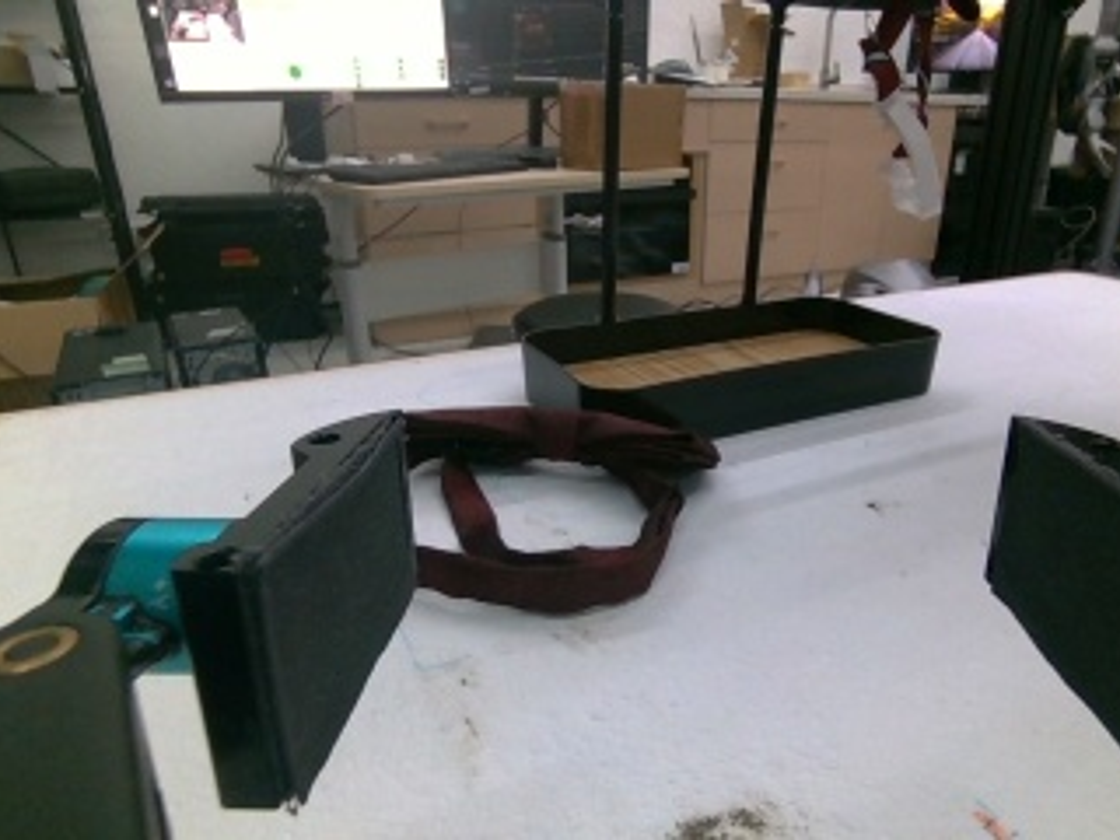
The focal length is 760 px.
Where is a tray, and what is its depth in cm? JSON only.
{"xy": [803, 379], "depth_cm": 34.5}
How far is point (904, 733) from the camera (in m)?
0.18
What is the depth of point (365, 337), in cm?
180.6
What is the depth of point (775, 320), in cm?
44.9
